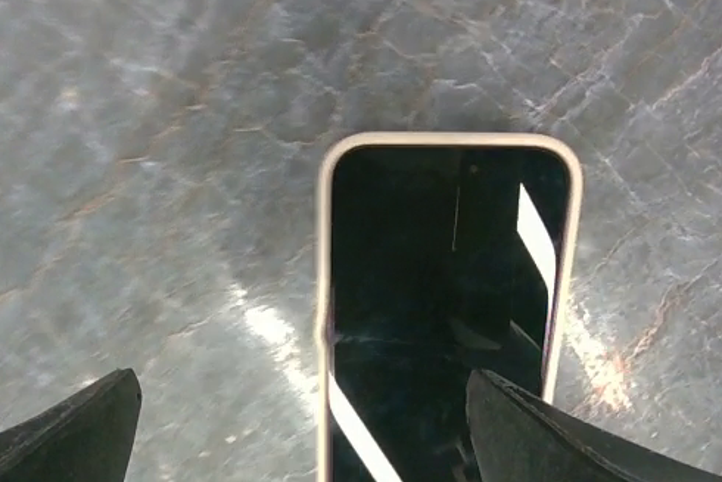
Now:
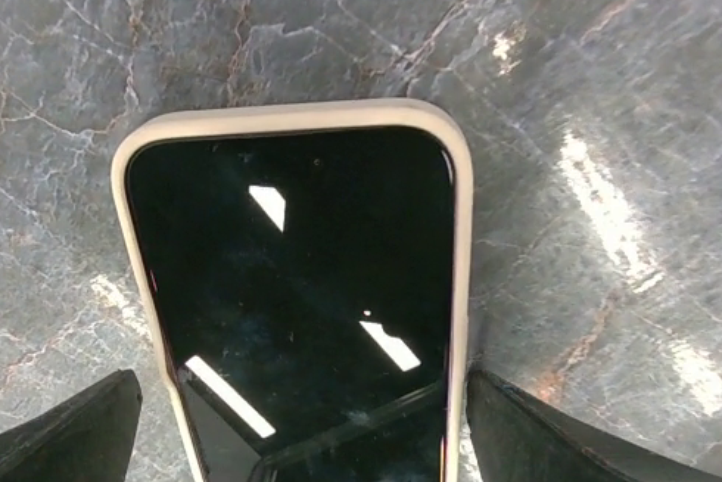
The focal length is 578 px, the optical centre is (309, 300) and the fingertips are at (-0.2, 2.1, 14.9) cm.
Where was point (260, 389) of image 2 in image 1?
[395, 353]
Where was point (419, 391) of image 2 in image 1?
[523, 361]
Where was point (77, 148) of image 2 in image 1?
[285, 154]
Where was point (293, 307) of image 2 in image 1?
[437, 282]
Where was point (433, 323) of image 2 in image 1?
[540, 305]
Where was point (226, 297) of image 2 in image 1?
[386, 270]
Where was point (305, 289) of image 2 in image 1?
[448, 268]
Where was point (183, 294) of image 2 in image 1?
[354, 265]
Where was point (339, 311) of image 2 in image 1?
[470, 288]
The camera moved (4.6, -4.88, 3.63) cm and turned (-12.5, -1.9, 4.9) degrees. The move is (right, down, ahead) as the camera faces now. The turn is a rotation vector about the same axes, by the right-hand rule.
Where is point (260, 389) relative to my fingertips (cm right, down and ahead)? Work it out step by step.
Same point in image 1: (395, 353)
Lens distortion: small
Corrected for the turn = (395, 353) rotated by (12.5, 1.9, -4.9) degrees = (414, 218)
Disparity in y = 218 − 389 = -171 px
Pixels from centre = 218 − 300 = -82 px
Depth = (focal length × move down − pixels from centre × move ahead) ÷ disparity = (578 × (-4.88) − (-82) × 3.63) ÷ (-171) = (-2820.64 − (-297.66)) ÷ (-171) = -2522.98 ÷ (-171) = 14.8 cm
Right of the camera = (x − centre x) × depth ÷ focal length = (260 − 309) × 14.8 ÷ 578 = -1.3 cm
Down from the camera = (y − centre y) × depth ÷ focal length = (389 − 300) × 14.8 ÷ 578 = 2.3 cm
From the fingertips = (right, down, depth) − fingertips = (-1.3, 2.3, 14.8) − (-0.2, 2.1, 14.9) = (-1.1, 0.2, -0.1) cm
If I closed now, would that point be between the fingertips? yes
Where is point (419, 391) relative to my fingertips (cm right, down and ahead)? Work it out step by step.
Same point in image 1: (523, 361)
Lens distortion: small
Corrected for the turn = (523, 361) rotated by (12.5, 1.9, -4.9) degrees = (545, 215)
Disparity in y = 215 − 391 = -176 px
Pixels from centre = 215 − 300 = -85 px
Depth = (focal length × move down − pixels from centre × move ahead) ÷ disparity = (578 × (-4.88) − (-85) × 3.63) ÷ (-176) = (-2820.64 − (-308.55)) ÷ (-176) = -2512.09 ÷ (-176) = 14.3 cm
Right of the camera = (x − centre x) × depth ÷ focal length = (419 − 309) × 14.3 ÷ 578 = 2.7 cm
Down from the camera = (y − centre y) × depth ÷ focal length = (391 − 300) × 14.3 ÷ 578 = 2.3 cm
From the fingertips = (right, down, depth) − fingertips = (2.7, 2.3, 14.3) − (-0.2, 2.1, 14.9) = (2.9, 0.2, -0.6) cm
If I closed now, would that point be between the fingertips? maybe
